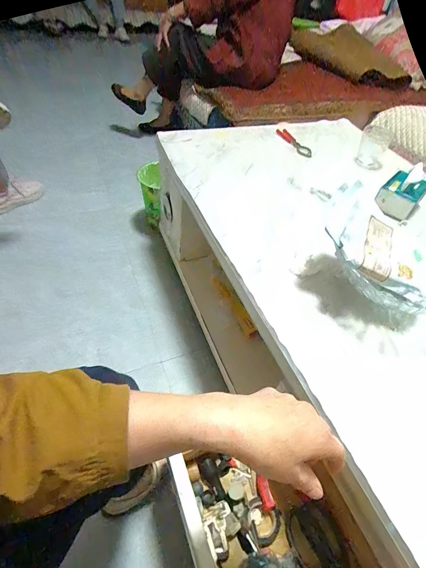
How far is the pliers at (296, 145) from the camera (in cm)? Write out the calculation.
Opposite edges: (276, 129), (311, 157)
Actual span parallel to the image plane ≈ 14.1 cm
Span in the image = √((311 - 276)² + (157 - 129)²) = 45 px
Focal length ≈ 300 px
Distance = focal length · actual span / span in the image = 300 · 14.1 / 45 = 94.0 cm
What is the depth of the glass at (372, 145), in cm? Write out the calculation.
Opposite edges: (380, 126), (367, 170)
Actual span parallel to the image plane ≈ 13.6 cm
Span in the image = √((380 - 367)² + (170 - 126)²) = 46 px
Distance = focal length · actual span / span in the image = 300 · 13.6 / 46 = 88.7 cm
